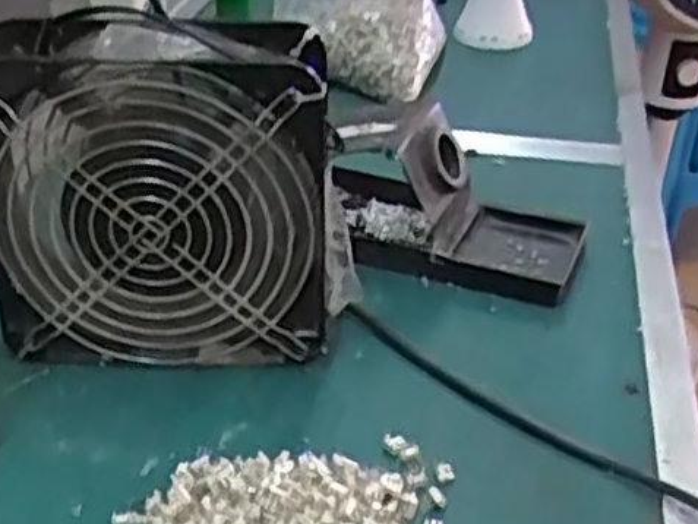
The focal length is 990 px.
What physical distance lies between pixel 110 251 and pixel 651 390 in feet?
0.825

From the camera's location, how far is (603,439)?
0.421m

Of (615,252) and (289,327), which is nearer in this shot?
(289,327)

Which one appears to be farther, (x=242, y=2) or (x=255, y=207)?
(x=242, y=2)

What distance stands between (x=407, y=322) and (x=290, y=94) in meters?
0.149

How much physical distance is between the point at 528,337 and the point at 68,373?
221mm

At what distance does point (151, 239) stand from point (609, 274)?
25.6 cm

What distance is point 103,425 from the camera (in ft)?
1.411

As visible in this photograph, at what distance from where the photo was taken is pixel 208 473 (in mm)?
394

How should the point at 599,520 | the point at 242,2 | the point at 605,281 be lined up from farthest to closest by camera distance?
the point at 242,2
the point at 605,281
the point at 599,520

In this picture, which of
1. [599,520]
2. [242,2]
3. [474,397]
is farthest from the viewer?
[242,2]

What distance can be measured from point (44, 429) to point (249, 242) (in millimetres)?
121

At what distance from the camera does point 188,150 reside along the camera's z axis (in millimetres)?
405

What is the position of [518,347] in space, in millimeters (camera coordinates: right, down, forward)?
(82, 42, 483)

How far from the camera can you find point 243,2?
0.728 meters

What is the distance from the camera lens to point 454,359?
0.468m

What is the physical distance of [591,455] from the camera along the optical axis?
0.412 meters

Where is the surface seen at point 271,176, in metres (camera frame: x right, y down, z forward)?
(-0.032, -0.035, 0.411)

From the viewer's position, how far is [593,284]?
0.532m

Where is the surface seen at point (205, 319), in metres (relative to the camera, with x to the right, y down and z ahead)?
(-0.064, 0.026, 0.447)

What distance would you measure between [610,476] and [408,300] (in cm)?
14.9

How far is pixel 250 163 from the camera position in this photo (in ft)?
1.334

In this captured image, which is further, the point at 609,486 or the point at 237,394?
the point at 237,394
